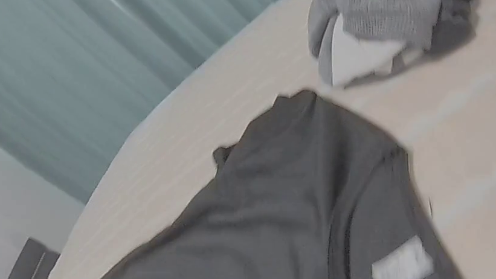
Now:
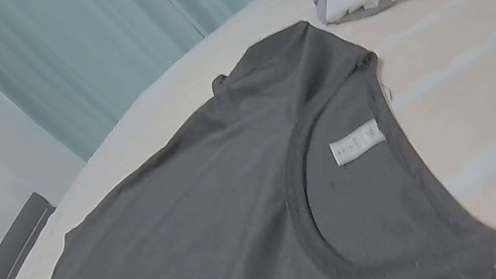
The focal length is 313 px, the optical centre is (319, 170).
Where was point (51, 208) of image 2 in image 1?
[50, 254]
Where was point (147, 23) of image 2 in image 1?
[131, 61]
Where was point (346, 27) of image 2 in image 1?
[357, 95]
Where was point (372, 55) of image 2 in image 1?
[400, 148]
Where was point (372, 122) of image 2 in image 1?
[415, 241]
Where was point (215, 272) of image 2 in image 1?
out of view
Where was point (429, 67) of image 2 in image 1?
[470, 172]
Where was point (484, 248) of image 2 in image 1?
out of view
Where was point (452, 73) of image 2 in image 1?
out of view
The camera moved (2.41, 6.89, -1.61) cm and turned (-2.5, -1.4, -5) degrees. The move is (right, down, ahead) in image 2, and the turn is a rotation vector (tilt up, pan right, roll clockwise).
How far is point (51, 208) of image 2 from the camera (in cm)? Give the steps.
Match in image 1: (50, 254)
Lens distortion: too large to triangulate
Depth ≈ 187.0 cm
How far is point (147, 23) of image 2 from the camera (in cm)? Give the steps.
Match in image 1: (131, 61)
Lens distortion: too large to triangulate
Depth ≈ 152.5 cm
